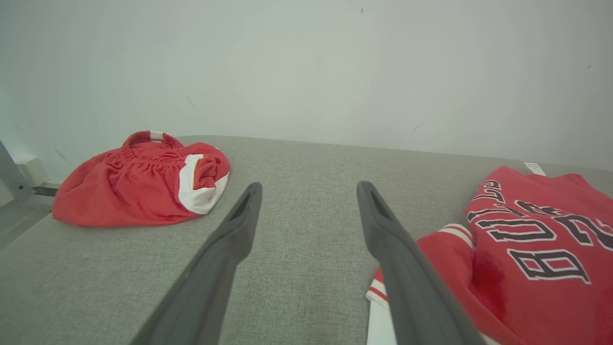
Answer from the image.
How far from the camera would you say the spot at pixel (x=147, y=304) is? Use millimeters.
178 millimetres

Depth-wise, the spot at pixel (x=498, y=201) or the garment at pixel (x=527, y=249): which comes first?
the garment at pixel (x=527, y=249)

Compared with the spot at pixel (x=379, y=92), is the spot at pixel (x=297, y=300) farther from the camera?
no

